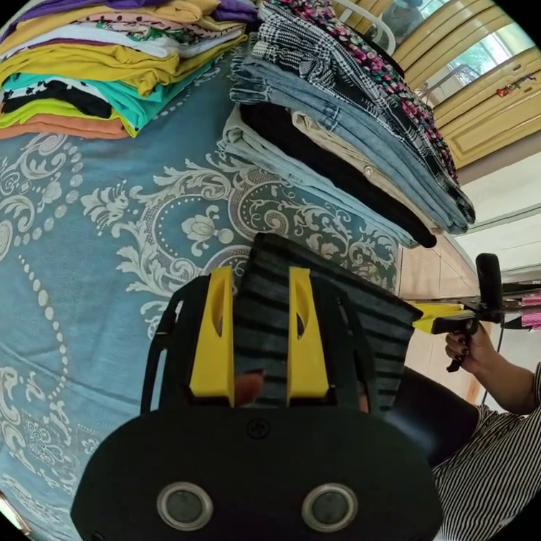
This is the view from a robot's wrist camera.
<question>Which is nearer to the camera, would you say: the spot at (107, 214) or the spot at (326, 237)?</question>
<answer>spot at (107, 214)</answer>
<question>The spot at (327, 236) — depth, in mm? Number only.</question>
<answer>291</answer>
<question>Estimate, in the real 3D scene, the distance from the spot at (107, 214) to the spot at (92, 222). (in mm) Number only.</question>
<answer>22</answer>
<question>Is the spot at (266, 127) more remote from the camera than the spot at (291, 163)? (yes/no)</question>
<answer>No.</answer>
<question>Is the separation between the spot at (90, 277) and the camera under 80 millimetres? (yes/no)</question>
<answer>No.</answer>
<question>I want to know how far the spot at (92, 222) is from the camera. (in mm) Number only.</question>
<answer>185</answer>
